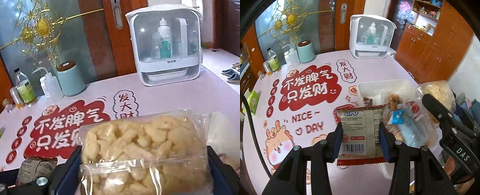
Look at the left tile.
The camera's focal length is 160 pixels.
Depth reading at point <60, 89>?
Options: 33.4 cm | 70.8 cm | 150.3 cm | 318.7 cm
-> 70.8 cm
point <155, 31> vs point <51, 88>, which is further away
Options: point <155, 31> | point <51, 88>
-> point <51, 88>
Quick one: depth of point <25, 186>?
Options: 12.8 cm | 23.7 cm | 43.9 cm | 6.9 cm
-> 6.9 cm
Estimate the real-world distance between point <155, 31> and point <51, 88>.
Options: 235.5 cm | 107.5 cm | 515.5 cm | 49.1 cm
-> 49.1 cm
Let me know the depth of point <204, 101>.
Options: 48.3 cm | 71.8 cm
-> 48.3 cm
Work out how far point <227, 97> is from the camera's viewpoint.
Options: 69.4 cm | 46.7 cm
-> 46.7 cm
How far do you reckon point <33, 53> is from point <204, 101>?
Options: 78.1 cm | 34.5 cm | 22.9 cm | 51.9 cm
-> 78.1 cm
